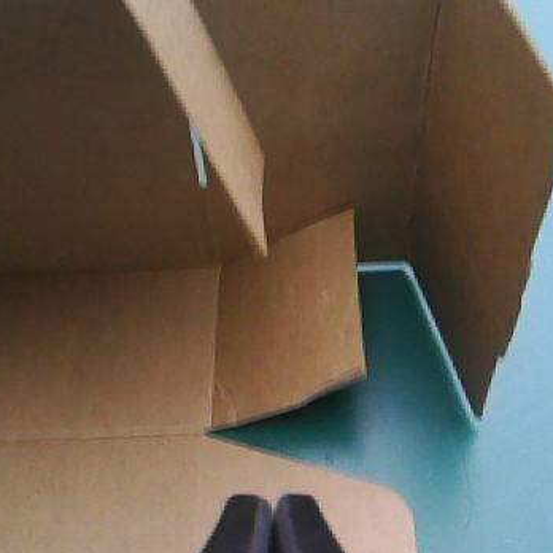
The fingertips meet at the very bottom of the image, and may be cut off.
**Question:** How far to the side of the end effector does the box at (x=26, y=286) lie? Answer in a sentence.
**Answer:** The arm's lateral step to align the jaws with the box at (x=26, y=286) is 13.2 cm to the left.

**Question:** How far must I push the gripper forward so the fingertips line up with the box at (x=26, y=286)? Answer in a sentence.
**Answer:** Projected onto the approach axis, the distance from the fingertips to the box at (x=26, y=286) comes to 31.3 cm.

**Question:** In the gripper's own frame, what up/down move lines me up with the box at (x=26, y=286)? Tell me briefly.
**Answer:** Move 5.0 cm down.

